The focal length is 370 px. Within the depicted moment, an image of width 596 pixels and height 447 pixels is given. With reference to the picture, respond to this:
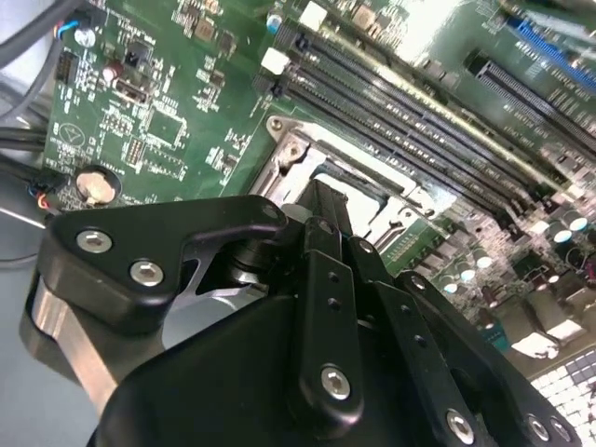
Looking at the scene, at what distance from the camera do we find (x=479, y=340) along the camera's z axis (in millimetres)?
104

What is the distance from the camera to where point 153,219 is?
8.7 cm

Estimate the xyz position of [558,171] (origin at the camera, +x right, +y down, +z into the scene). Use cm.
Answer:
(12.5, -2.3, 17.5)

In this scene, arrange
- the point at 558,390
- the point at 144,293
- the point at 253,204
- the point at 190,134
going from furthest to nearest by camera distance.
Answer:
1. the point at 558,390
2. the point at 190,134
3. the point at 253,204
4. the point at 144,293

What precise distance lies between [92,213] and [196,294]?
0.121 feet

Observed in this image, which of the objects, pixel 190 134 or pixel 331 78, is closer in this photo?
pixel 331 78

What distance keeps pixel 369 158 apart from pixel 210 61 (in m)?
0.085

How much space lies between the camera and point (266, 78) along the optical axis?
5.72 inches

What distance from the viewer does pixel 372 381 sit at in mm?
78

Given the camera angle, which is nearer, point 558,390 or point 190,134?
point 190,134

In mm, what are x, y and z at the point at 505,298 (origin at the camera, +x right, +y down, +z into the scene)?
(136, 51, 238)

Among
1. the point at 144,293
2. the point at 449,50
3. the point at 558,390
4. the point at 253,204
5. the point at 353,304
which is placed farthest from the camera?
the point at 558,390

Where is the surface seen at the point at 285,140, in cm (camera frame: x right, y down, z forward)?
(-0.5, -3.8, 17.4)

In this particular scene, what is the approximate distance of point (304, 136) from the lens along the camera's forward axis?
0.571 ft

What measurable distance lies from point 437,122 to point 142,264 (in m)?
0.143

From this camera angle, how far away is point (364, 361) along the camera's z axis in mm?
83

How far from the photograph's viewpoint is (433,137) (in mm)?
173

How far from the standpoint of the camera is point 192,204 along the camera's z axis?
0.099 metres

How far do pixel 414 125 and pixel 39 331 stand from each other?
6.24 inches

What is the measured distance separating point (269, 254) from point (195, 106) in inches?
3.70

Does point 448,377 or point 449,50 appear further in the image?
point 449,50

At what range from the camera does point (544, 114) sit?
6.13 inches
